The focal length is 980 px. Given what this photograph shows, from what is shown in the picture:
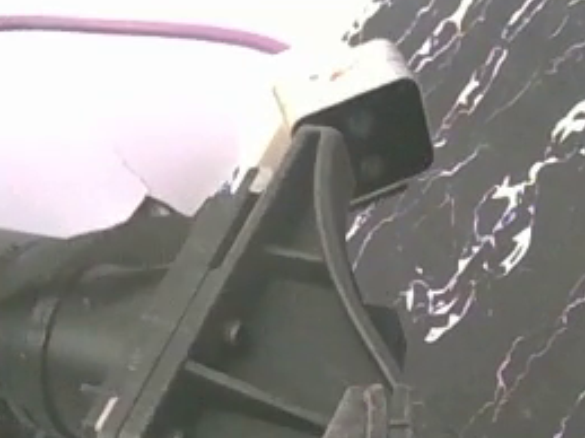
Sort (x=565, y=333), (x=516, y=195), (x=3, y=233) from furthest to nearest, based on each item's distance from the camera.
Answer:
(x=516, y=195)
(x=565, y=333)
(x=3, y=233)

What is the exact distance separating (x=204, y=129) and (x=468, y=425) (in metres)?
0.395

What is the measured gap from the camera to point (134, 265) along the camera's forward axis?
276 millimetres

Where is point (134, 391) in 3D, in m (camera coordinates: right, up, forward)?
(-0.033, -0.037, 0.214)

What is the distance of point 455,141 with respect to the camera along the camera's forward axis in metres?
0.556

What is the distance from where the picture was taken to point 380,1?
692 millimetres

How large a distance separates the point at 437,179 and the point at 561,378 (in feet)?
0.543

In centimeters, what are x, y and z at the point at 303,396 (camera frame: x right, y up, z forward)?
(0.3, -4.0, 21.9)

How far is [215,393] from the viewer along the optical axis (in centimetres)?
21.3

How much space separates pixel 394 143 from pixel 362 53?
0.030 m

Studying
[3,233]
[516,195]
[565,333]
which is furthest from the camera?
[516,195]

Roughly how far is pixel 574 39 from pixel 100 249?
33.3 cm

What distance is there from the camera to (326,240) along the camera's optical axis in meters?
0.232

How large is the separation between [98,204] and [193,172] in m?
0.076

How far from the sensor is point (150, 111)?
755mm

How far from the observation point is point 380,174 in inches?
12.53

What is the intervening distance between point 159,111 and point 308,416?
1.877 ft

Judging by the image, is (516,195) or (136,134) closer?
(516,195)

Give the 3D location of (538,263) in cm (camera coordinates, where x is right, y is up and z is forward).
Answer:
(12.0, -2.1, 46.4)

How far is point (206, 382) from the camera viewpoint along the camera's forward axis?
21.2 cm

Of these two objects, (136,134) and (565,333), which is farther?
(136,134)

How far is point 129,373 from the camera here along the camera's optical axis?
219mm
